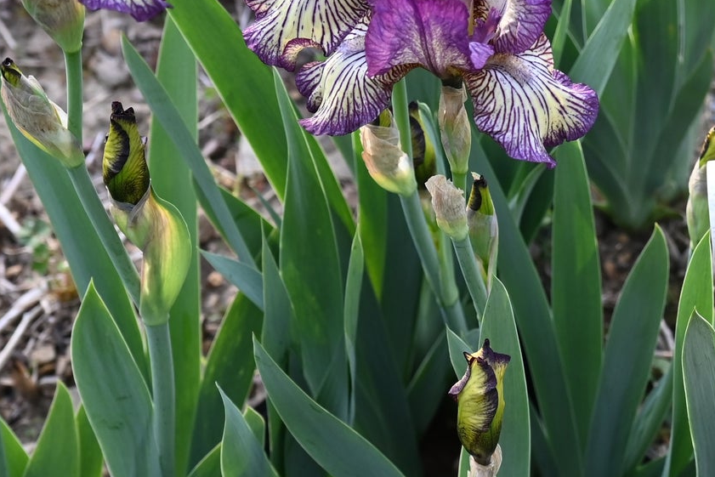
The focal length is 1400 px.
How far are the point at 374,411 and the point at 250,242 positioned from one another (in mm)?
241

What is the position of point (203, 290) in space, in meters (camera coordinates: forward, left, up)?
(2.14, 0.23, -0.08)

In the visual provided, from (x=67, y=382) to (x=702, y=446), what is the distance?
1.03m

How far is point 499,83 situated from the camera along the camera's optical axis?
1.06m

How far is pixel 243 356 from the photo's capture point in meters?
1.53

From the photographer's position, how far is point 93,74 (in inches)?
92.8

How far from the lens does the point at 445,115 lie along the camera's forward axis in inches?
42.0

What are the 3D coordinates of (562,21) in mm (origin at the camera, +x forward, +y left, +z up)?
(1522, -224, 238)

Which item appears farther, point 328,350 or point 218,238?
point 218,238

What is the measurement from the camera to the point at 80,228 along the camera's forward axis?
1403 millimetres

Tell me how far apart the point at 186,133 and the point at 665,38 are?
687 mm

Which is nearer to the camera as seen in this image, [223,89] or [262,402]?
[223,89]

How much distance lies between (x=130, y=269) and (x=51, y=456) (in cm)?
29

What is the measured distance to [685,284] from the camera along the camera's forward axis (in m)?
1.31

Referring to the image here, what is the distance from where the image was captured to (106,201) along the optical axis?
177 cm

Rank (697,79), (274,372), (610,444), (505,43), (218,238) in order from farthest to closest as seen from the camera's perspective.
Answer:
(218,238) > (697,79) > (610,444) > (274,372) > (505,43)

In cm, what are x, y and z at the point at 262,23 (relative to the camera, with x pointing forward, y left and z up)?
(108, 7, 17)

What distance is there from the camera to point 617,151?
6.06 feet

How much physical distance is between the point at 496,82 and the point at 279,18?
0.58 feet

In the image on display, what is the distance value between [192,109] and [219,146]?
72 centimetres

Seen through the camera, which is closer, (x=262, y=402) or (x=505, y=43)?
(x=505, y=43)

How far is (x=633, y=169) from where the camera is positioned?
1.89 meters

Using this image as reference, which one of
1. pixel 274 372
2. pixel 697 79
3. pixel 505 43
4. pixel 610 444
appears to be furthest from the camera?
pixel 697 79
